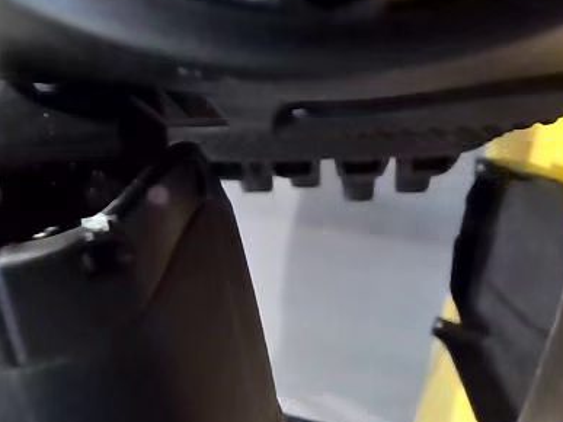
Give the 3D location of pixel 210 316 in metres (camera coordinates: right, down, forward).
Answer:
(-0.011, 0.017, 0.070)

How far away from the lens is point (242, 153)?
90 mm

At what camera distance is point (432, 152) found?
0.284 feet

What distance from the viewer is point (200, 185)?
0.240 ft

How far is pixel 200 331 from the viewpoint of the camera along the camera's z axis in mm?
67

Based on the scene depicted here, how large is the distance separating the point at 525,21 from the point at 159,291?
0.199 feet

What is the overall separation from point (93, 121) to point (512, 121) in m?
0.066

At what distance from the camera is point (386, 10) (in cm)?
5.8

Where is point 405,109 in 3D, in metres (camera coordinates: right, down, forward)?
(0.020, -0.017, 0.072)

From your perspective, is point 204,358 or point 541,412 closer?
point 204,358

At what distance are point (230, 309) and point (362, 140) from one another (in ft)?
0.129

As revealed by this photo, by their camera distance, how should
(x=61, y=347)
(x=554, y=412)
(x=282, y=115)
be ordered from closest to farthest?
1. (x=61, y=347)
2. (x=282, y=115)
3. (x=554, y=412)

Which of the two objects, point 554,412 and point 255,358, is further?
point 554,412

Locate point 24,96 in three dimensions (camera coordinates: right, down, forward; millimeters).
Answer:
(-39, -17, 67)

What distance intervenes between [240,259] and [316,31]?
0.134 feet

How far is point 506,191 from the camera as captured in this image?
21.7cm

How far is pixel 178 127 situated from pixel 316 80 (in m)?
0.030

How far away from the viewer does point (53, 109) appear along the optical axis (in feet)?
0.221

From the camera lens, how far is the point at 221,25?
5.8cm

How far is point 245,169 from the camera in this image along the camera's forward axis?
0.327 ft

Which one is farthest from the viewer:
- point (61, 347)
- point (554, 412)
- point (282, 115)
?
point (554, 412)

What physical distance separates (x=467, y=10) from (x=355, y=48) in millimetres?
15
